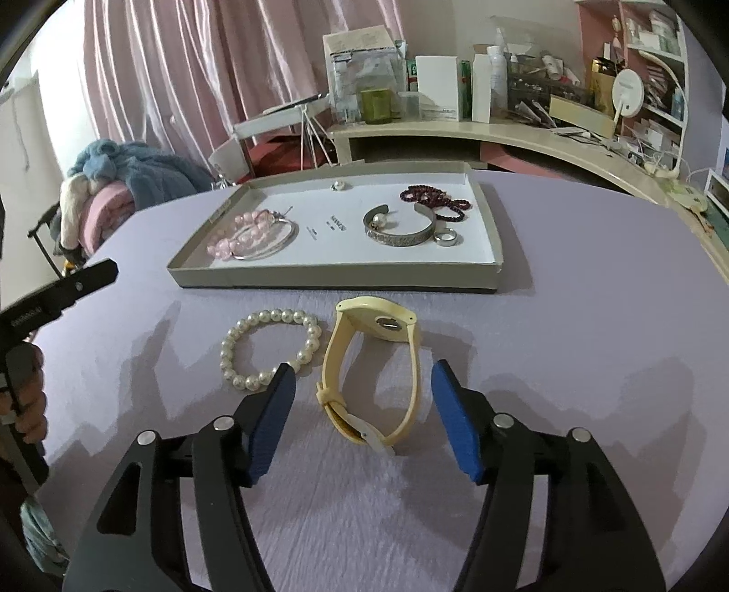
<question>How far from the camera would you say the lavender table seen at [592, 364] is?
Options: 13.4 cm | 9.0 cm</question>
<answer>13.4 cm</answer>
<question>For this image, determine the depth of the pale yellow watch seen at [374, 364].
Options: 28.5 cm | 16.5 cm</question>
<answer>16.5 cm</answer>
<question>Pixel [423, 187] further away than pixel [418, 81]?
Options: Yes | No</question>
<answer>No</answer>
<question>Work out how far pixel [142, 389] is from the camera's viewpoint.
Options: 30.6 cm | 16.8 cm</question>
<answer>16.8 cm</answer>
<question>Can you tell how far pixel [489, 449] is from the camera?
Options: 1.7 cm | 6.6 cm | 3.4 cm</question>
<answer>6.6 cm</answer>
<question>Say the depth of pixel [338, 283].
Options: 72.1 cm | 10.9 cm | 38.4 cm | 20.5 cm</question>
<answer>20.5 cm</answer>
